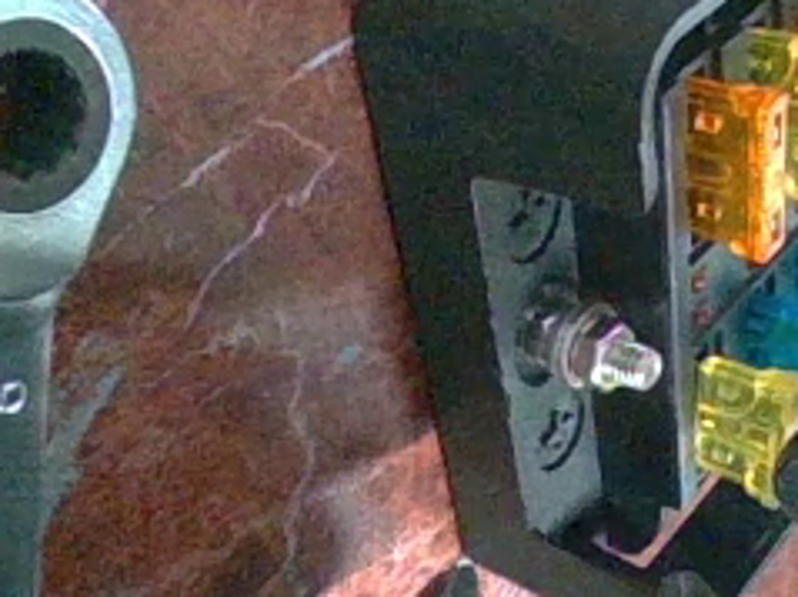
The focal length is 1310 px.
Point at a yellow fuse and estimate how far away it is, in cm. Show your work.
Pixel: (749, 411)
Opposite edges: (734, 477), (755, 369)
Apparent size = √((755 − 734)² + (477 − 369)²) = 110 px
Real size ≈ 1.3 cm
Depth = focal length × real size / apparent size = 1310 × 1.3 / 110 = 15.5 cm
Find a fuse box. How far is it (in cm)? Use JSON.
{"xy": [639, 78], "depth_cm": 10.5}
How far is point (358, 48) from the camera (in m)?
0.122
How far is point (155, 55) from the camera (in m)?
0.104
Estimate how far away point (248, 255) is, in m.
0.121
